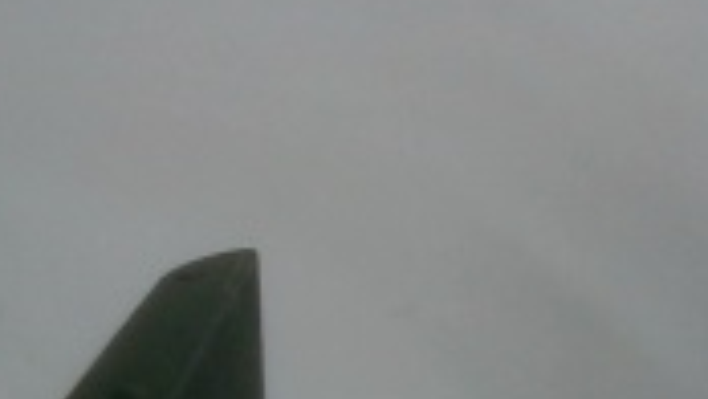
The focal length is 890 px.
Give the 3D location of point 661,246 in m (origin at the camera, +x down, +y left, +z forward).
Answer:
(0.013, -0.083, 0.232)

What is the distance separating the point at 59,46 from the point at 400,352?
0.509 feet

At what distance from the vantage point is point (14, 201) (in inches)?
10.55

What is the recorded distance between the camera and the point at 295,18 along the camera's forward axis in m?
0.289

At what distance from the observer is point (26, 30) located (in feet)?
0.990

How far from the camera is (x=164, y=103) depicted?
0.278m

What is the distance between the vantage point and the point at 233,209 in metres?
0.256

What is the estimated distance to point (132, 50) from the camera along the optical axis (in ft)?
0.955

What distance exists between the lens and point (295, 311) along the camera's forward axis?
23.7 cm

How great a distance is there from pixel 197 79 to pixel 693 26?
0.503 ft

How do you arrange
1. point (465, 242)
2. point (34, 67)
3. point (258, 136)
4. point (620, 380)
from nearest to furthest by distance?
1. point (620, 380)
2. point (465, 242)
3. point (258, 136)
4. point (34, 67)

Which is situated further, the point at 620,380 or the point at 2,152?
the point at 2,152

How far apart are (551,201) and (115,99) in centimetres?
13.7

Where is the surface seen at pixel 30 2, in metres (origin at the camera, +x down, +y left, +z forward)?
(-0.066, 0.108, 0.309)

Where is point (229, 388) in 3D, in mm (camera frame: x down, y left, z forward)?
(18, 12, 85)

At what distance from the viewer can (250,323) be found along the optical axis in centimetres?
9.4

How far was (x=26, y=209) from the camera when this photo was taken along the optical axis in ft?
0.872

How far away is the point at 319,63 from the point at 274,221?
5.6cm

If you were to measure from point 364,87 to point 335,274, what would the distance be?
0.063m

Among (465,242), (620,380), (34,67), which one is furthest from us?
(34,67)

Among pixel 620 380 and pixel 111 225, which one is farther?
pixel 111 225

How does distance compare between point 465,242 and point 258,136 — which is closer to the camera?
point 465,242
